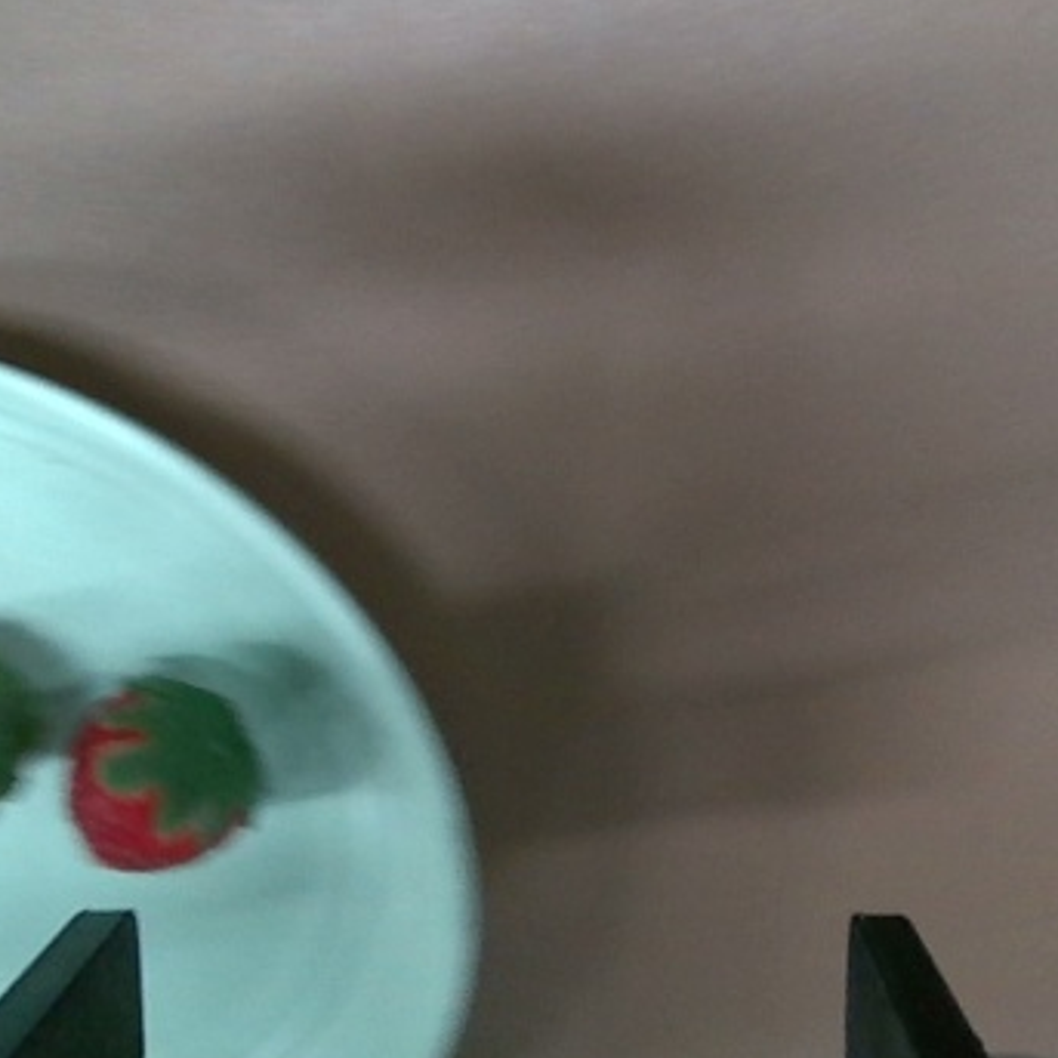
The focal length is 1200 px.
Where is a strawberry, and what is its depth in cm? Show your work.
Location: (165, 754)
Edges: (117, 691), (200, 857)
Size in the image = √((200 − 117)² + (857 − 691)²) = 186 px
Real size ≈ 3.0 cm
Depth = focal length × real size ÷ size in the image = 1200 × 3.0 ÷ 186 = 19.4 cm
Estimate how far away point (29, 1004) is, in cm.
12.5
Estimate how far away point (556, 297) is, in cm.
19.1
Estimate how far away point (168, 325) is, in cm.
19.0
